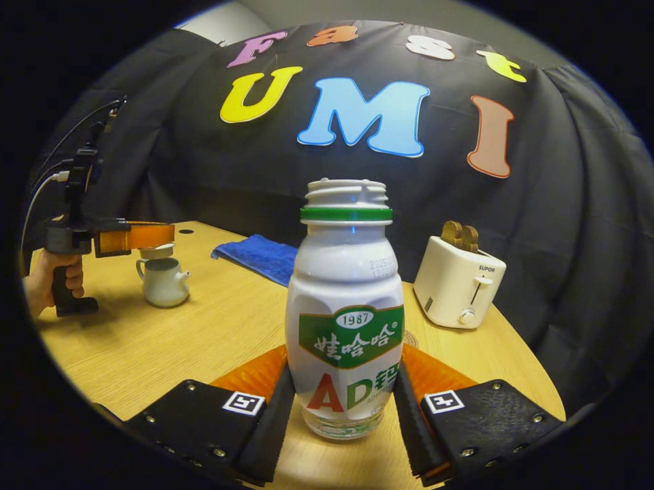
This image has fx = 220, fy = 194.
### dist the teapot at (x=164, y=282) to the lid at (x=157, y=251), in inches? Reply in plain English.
A straight line from the teapot at (x=164, y=282) to the lid at (x=157, y=251) would be 2 inches long.

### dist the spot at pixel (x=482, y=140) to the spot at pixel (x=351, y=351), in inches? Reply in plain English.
A straight line from the spot at pixel (x=482, y=140) to the spot at pixel (x=351, y=351) would be 26 inches long.

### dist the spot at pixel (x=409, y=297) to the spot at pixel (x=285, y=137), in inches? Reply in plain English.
A straight line from the spot at pixel (x=409, y=297) to the spot at pixel (x=285, y=137) would be 24 inches long.

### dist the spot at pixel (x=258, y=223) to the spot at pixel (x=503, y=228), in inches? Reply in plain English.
A straight line from the spot at pixel (x=258, y=223) to the spot at pixel (x=503, y=228) would be 29 inches long.

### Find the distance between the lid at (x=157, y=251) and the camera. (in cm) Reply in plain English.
The distance between the lens and the lid at (x=157, y=251) is 22 centimeters.

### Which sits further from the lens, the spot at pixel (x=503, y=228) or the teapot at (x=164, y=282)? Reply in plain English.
Between the teapot at (x=164, y=282) and the spot at pixel (x=503, y=228), the greater distance from the camera belongs to the spot at pixel (x=503, y=228).

